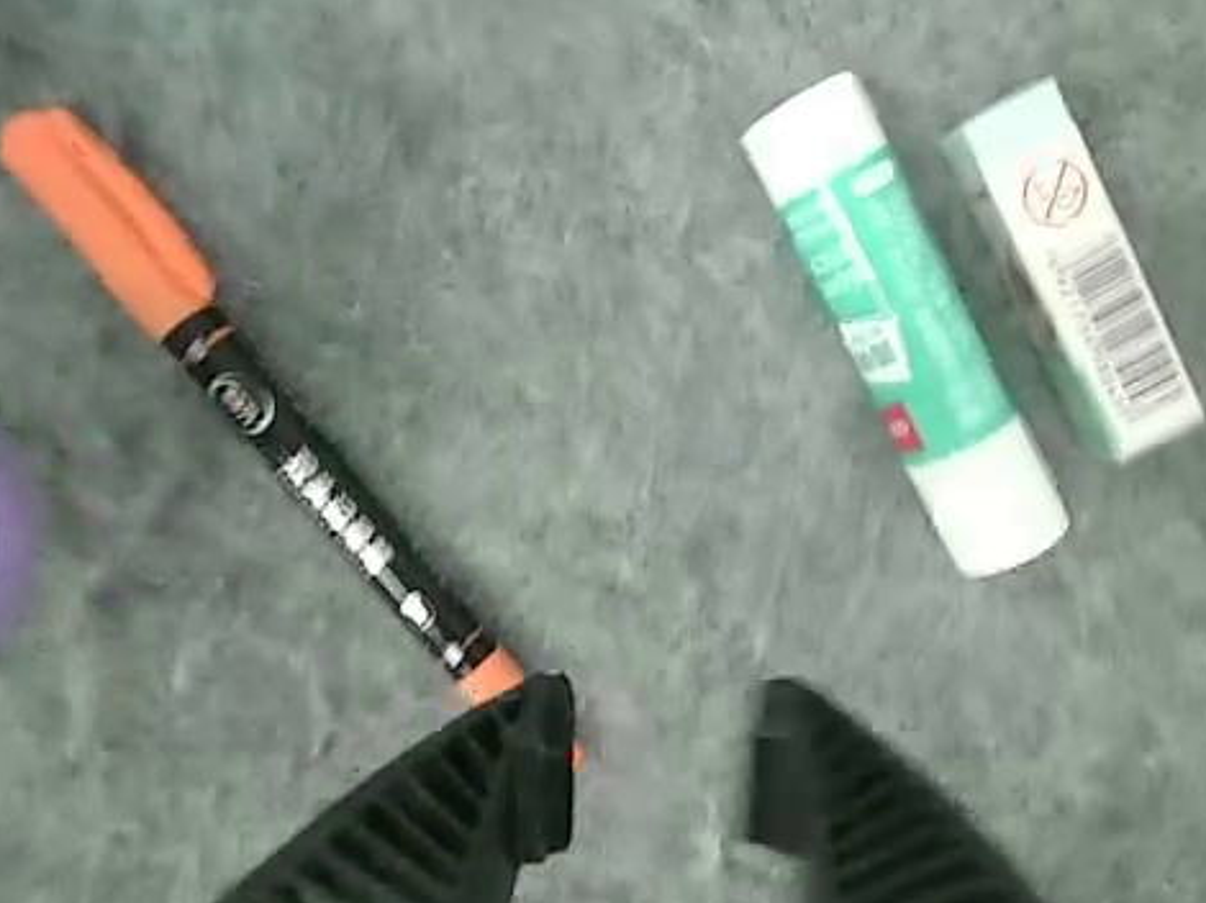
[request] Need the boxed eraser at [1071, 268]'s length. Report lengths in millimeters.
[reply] About 60 millimeters
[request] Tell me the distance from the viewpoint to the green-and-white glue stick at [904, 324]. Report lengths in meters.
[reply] About 0.182 meters
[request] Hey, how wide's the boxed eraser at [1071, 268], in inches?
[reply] About 0.6 inches
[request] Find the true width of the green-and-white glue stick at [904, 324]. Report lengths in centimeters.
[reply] About 1.9 centimeters
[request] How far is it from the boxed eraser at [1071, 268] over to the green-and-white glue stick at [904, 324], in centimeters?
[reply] About 2.7 centimeters
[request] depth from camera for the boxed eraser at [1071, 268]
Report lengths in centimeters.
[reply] About 18.1 centimeters
